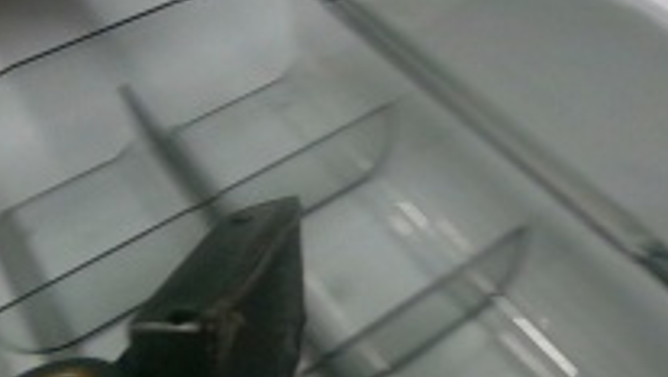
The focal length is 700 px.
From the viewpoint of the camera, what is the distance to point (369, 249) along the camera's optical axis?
20.3cm

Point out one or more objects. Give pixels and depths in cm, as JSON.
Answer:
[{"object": "box", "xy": [350, 243], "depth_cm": 20.6}]

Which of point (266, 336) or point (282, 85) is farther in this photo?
point (282, 85)

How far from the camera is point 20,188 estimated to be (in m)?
0.231

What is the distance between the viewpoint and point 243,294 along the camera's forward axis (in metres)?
0.077

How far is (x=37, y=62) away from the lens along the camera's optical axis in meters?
0.206

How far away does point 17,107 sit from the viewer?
0.697ft

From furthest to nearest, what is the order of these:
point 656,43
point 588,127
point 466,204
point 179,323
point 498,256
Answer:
point 656,43, point 588,127, point 466,204, point 498,256, point 179,323

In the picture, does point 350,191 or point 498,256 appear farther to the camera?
point 350,191

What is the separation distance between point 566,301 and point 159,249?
110 mm

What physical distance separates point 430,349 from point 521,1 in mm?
162

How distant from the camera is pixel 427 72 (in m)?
0.185

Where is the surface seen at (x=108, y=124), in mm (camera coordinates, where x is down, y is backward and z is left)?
(-20, -233, 69)

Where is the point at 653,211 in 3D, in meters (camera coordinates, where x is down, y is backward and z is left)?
(0.007, -0.200, -0.096)

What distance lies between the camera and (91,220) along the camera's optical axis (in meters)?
0.225

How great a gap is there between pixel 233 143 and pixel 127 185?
3.5 centimetres

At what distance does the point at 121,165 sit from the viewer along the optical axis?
0.239m

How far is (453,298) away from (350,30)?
0.082 m
